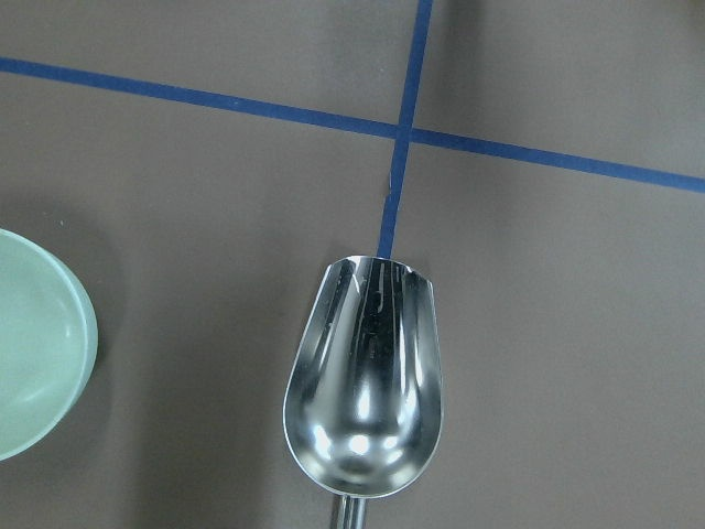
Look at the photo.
<question>How far away does the surface at (190,462) sit from the point where this was shot?</question>
<answer>~0.339 meters</answer>
<question>How far away does the surface at (263,192) sit from the point where this was shot?</question>
<answer>~0.347 meters</answer>
<question>How far away does the surface at (542,357) sit from the point where this was shot?</question>
<answer>~0.351 meters</answer>
<question>How far away does the surface at (133,46) sit from the point where this was shot?</question>
<answer>~0.346 meters</answer>
